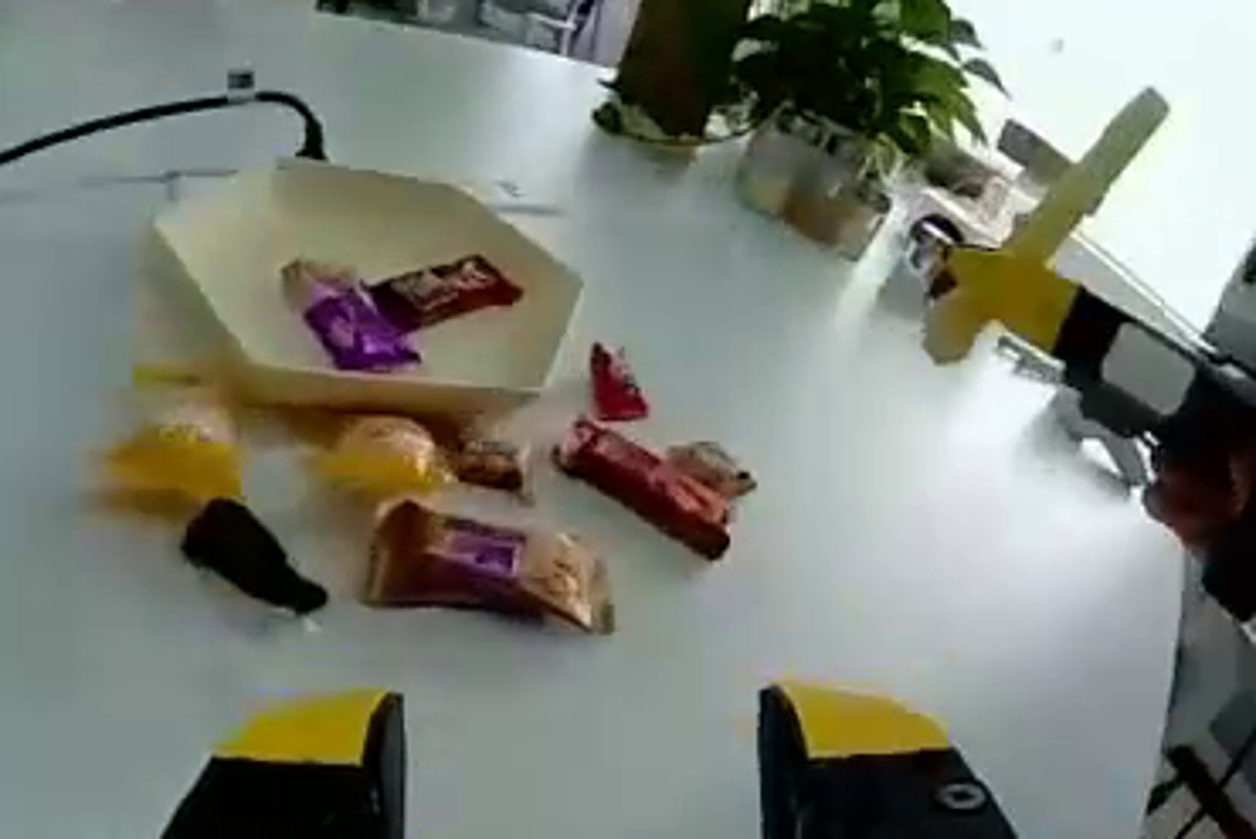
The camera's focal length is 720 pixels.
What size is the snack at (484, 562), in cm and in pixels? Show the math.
Real size ≈ 8.1 cm
Edges: (370, 548), (606, 578)
Apparent size = √((606 - 370)² + (578 - 548)²) = 238 px
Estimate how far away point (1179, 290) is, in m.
1.646
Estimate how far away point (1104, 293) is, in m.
1.823
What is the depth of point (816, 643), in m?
0.272
